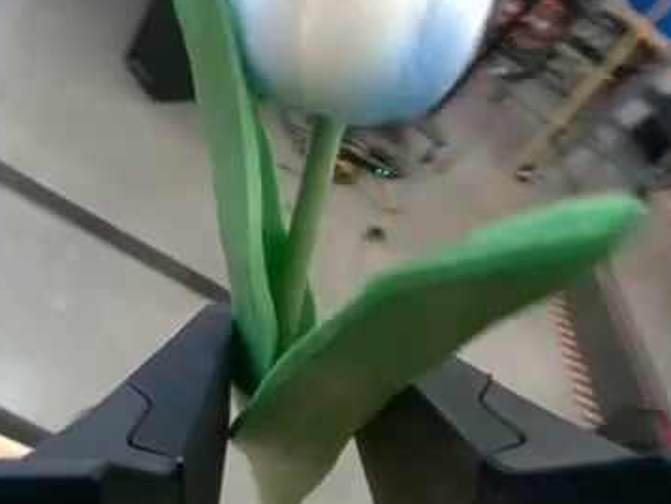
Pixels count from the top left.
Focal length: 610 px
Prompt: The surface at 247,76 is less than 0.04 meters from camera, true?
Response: nope

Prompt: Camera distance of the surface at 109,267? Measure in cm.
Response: 154.3 centimeters

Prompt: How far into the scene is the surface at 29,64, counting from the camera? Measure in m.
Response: 1.857 meters

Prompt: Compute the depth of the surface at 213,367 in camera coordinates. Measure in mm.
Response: 78 millimeters

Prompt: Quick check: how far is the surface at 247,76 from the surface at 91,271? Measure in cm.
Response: 154.1 centimeters

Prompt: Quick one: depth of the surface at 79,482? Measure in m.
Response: 0.032 meters

